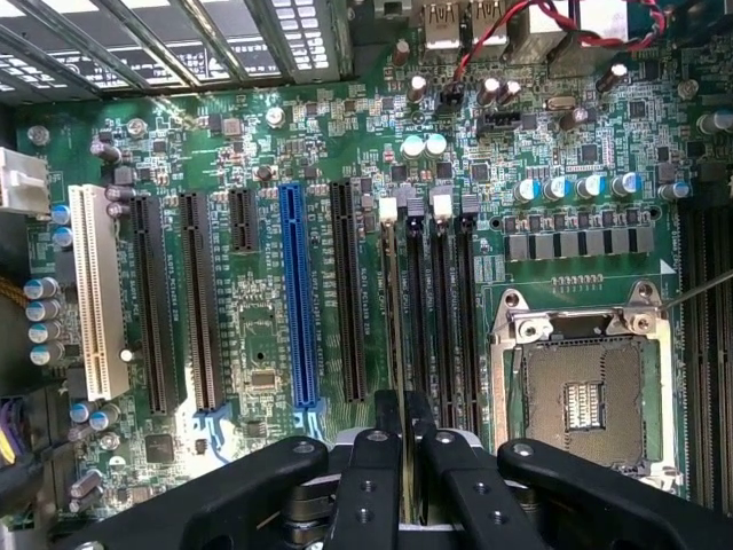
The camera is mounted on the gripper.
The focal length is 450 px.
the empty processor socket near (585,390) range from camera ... 19.0cm
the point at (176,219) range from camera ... 19.1cm
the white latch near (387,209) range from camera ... 17.1cm
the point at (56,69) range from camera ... 16.1cm
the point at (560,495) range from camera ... 9.2cm
